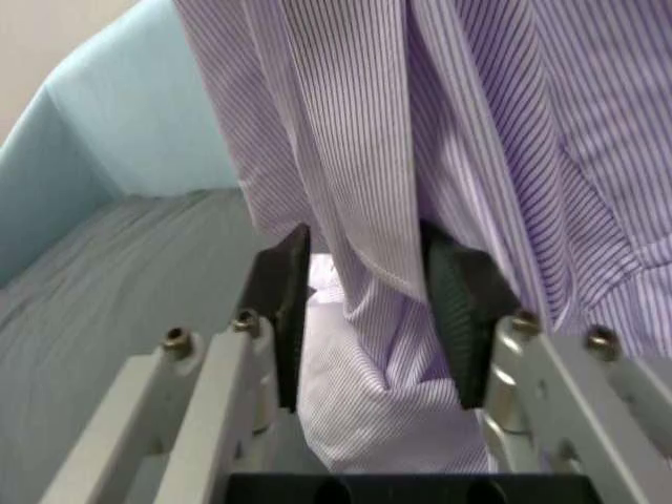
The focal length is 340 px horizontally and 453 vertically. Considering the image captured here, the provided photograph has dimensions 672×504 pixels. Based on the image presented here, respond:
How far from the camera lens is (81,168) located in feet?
3.885

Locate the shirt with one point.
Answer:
(368,209)

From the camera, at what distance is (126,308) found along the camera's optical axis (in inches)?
24.16

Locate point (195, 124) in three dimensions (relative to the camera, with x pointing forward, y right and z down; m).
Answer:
(0.868, -0.347, -0.241)

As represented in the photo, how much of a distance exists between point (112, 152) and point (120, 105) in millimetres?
184

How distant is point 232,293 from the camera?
51.2 centimetres

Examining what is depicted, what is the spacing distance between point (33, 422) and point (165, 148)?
61.5 centimetres

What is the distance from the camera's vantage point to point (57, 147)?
1.134 m

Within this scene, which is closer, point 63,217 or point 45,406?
point 45,406

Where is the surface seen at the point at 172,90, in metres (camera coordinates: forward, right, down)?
(0.849, -0.397, -0.298)

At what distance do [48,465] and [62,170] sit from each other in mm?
976

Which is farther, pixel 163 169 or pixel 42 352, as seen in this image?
pixel 163 169

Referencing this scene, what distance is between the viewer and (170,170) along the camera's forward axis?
1.010 m

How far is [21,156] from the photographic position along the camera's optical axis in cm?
106.9

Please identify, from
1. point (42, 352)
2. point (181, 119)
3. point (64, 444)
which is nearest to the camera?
point (64, 444)

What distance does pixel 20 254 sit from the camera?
1065mm

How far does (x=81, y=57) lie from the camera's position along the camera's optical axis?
0.957m

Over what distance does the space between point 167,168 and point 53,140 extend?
18.05 inches
